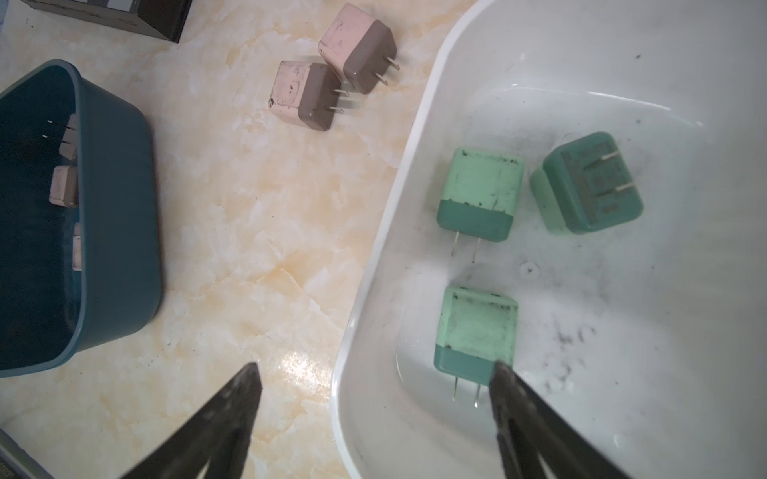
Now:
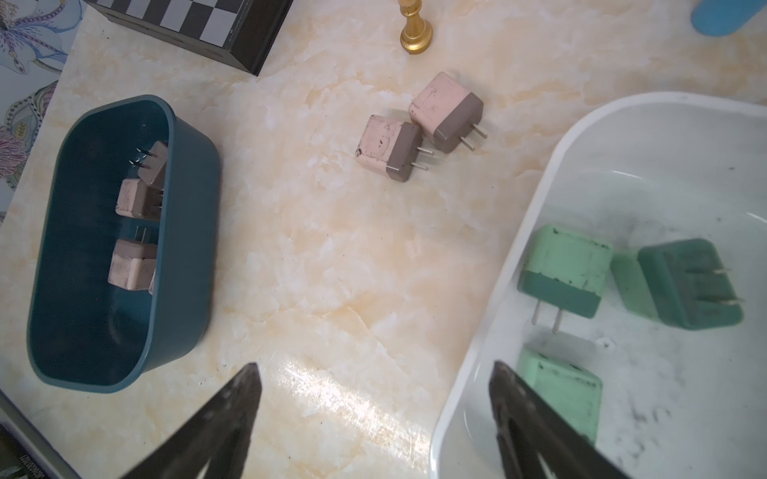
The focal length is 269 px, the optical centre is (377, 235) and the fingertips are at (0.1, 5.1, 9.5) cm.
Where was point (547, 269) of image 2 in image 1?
[457, 194]
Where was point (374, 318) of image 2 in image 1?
[306, 276]
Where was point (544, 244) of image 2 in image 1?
[454, 169]
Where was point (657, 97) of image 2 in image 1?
out of view
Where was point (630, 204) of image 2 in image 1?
[549, 119]
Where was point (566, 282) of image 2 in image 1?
[476, 205]
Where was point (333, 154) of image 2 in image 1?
[256, 112]
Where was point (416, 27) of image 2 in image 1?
out of view
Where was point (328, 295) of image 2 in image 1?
[261, 260]
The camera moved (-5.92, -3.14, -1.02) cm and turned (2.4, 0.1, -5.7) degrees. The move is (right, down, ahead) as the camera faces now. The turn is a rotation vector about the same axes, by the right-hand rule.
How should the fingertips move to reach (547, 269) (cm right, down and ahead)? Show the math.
Match in image 1: (457, 194)
Lens distortion: small
With the camera's turn undone = (457, 194) rotated by (-2.4, -0.1, 5.7) degrees = (459, 214)
Shift in x = 459 - 547 = -88 px
Pixels from centre = 459 - 377 = 82 px
Depth = (focal length * move right - pixels from centre * move ahead) / shift = (269 * (-5.92) - 82 * (-1.02)) / (-88) = (-1592.48 - (-83.64)) / (-88) = -1508.84 / (-88) = 17.1 cm
Right of the camera ~ 10.8 cm
Down from the camera ~ 2.0 cm
From the fingertips = (right, down, depth) - fingertips = (10.8, 2.0, 17.1) - (0.1, 5.1, 9.5) = (10.7, -3.1, 7.6) cm
Between the fingers? no
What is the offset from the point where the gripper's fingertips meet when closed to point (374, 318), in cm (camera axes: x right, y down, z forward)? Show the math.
Match in image 1: (306, 276)
Lens distortion: small
With the camera's turn undone = (306, 276) rotated by (-2.4, -0.1, 5.7) degrees = (301, 280)
Shift in x = 301 - 374 = -73 px
Pixels from centre = 301 - 377 = -76 px
Depth = (focal length * move right - pixels from centre * move ahead) / shift = (269 * (-5.92) - (-76) * (-1.02)) / (-73) = (-1592.48 - 77.52) / (-73) = -1670 / (-73) = 22.9 cm
Right of the camera ~ -0.2 cm
Down from the camera ~ 6.7 cm
From the fingertips = (right, down, depth) - fingertips = (-0.2, 6.7, 22.9) - (0.1, 5.1, 9.5) = (-0.3, 1.6, 13.4) cm
Between the fingers? no
